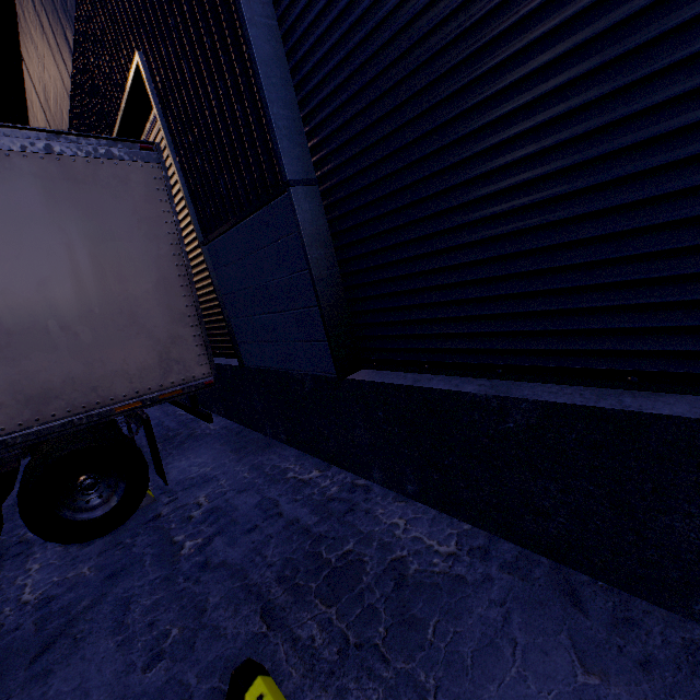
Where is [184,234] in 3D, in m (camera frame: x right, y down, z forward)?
(-2.38, -1.65, 5.02)

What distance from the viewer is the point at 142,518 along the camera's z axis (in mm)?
3857

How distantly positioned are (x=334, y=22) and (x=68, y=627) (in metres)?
4.52

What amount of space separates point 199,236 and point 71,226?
1.17 meters

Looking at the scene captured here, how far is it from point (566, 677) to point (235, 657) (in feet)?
5.94

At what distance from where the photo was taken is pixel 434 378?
235 centimetres

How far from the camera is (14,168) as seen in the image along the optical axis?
3.19m

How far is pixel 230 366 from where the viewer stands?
481 centimetres

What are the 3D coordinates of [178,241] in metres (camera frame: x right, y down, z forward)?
(-2.00, -1.27, 4.08)

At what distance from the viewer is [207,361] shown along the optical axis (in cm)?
430

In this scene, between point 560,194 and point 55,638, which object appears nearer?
point 560,194

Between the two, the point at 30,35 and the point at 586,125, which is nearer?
the point at 586,125

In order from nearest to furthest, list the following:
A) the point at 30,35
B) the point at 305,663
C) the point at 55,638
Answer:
the point at 305,663, the point at 55,638, the point at 30,35

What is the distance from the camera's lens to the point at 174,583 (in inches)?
111

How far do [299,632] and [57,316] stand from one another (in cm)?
349

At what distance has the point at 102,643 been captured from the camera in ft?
7.86

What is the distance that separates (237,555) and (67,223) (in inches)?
139

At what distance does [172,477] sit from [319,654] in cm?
350

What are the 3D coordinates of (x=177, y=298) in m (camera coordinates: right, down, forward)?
(-2.01, -0.61, 4.08)

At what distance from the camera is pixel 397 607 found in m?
2.23

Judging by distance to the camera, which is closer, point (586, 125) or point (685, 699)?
point (586, 125)

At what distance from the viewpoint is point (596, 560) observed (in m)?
1.78

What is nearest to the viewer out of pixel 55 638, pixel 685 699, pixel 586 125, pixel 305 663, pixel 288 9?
pixel 586 125
